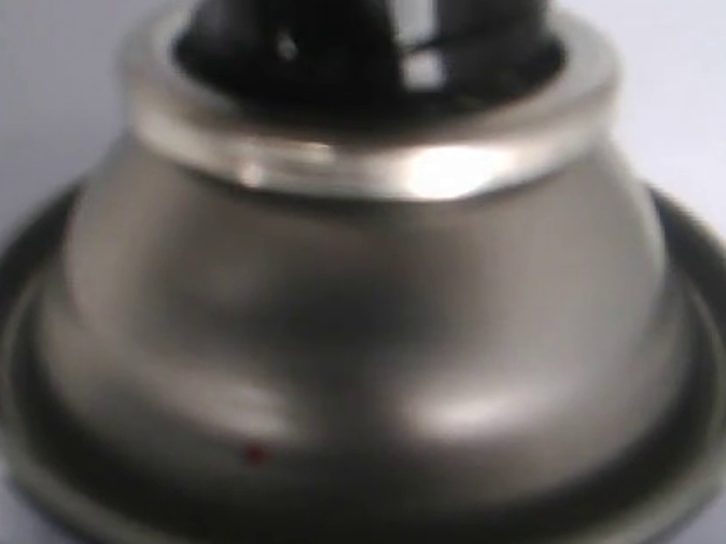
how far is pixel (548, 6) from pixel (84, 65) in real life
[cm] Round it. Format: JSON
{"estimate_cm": 9}
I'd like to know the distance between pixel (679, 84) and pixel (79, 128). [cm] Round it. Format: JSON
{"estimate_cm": 12}
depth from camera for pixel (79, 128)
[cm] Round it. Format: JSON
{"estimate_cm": 14}
